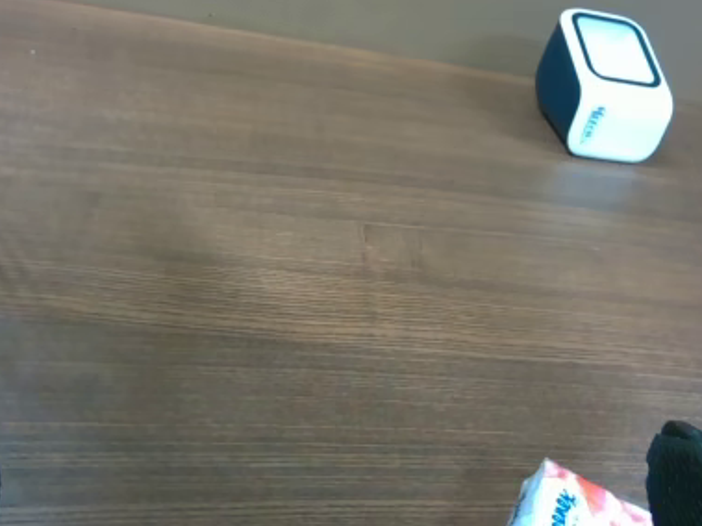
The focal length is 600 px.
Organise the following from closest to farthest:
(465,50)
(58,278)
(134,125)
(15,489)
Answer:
(15,489), (58,278), (134,125), (465,50)

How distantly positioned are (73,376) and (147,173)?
0.527ft

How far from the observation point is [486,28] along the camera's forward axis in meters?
0.60

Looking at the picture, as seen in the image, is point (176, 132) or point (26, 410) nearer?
point (26, 410)

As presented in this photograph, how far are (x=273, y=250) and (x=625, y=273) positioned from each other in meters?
0.24

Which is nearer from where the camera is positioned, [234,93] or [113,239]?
[113,239]

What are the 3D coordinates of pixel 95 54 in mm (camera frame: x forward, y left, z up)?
(481, 210, 171)

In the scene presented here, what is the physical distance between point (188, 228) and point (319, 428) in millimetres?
149

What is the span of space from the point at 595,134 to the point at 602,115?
0.02 m

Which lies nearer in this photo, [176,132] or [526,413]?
[526,413]

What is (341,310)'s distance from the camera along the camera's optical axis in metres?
0.33

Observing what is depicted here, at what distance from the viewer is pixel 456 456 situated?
11.01 inches

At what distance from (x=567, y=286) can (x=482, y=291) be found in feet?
0.21

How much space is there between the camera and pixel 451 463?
276 mm

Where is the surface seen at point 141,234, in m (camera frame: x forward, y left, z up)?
(0.342, 0.120, 0.017)

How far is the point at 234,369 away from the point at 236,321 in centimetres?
3.1

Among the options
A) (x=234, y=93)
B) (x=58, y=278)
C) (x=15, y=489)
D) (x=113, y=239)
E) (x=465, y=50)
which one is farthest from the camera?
(x=465, y=50)

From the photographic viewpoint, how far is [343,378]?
0.30 metres

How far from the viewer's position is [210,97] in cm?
46.9

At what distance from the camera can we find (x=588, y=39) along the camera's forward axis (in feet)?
1.71

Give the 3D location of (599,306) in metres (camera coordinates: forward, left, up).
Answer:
(0.380, -0.155, -0.027)

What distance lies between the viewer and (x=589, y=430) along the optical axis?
30.7 centimetres

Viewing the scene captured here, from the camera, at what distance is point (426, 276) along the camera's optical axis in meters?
0.37
